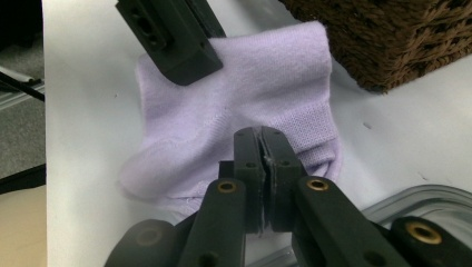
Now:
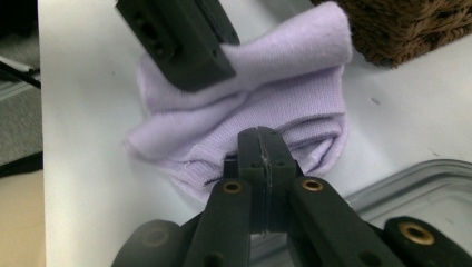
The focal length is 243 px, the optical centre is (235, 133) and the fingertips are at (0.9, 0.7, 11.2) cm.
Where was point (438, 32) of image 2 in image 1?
[424, 62]
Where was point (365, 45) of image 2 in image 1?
[357, 71]
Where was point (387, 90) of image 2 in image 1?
[379, 115]
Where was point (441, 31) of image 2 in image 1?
[427, 61]
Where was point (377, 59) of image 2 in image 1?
[369, 85]
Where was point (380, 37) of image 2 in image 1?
[370, 65]
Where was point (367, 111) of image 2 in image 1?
[360, 135]
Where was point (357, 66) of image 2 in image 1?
[350, 91]
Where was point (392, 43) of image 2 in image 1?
[381, 72]
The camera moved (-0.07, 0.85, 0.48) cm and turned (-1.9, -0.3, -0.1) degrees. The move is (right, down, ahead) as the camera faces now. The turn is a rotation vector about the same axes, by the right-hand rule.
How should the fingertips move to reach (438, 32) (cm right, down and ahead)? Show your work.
Same point in image 1: (424, 62)
Lens distortion: small
With the camera's turn undone = (424, 62) rotated by (1.9, 0.3, 0.1) degrees = (428, 53)
Disparity in y = 53 - 32 = 21 px
Pixels from centre = 53 - 133 = -80 px
Depth = (focal length * move down - pixels from centre * move ahead) / disparity = (243 * 0.85 - (-80) * 0.48) / 21 = (206.55 - (-38.4)) / 21 = 244.95 / 21 = 11.7 cm
Right of the camera = (x - centre x) * depth / focal length = (438 - 235) * 11.7 / 243 = 9.8 cm
Down from the camera = (y - centre y) * depth / focal length = (32 - 133) * 11.7 / 243 = -4.9 cm
From the fingertips = (right, down, depth) - fingertips = (9.8, -4.9, 11.7) - (0.9, 0.7, 11.2) = (8.9, -5.6, 0.5) cm
Between the fingers? no
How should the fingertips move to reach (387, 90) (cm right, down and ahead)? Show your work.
Same point in image 1: (379, 115)
Lens distortion: small
With the camera's turn undone = (379, 115) rotated by (1.9, 0.3, 0.1) degrees = (381, 107)
Disparity in y = 107 - 90 = 17 px
Pixels from centre = 107 - 133 = -26 px
Depth = (focal length * move down - pixels from centre * move ahead) / disparity = (243 * 0.85 - (-26) * 0.48) / 17 = (206.55 - (-12.48)) / 17 = 219.03 / 17 = 12.9 cm
Right of the camera = (x - centre x) * depth / focal length = (387 - 235) * 12.9 / 243 = 8.1 cm
Down from the camera = (y - centre y) * depth / focal length = (90 - 133) * 12.9 / 243 = -2.3 cm
From the fingertips = (right, down, depth) - fingertips = (8.1, -2.3, 12.9) - (0.9, 0.7, 11.2) = (7.2, -3.0, 1.7) cm
Between the fingers? no
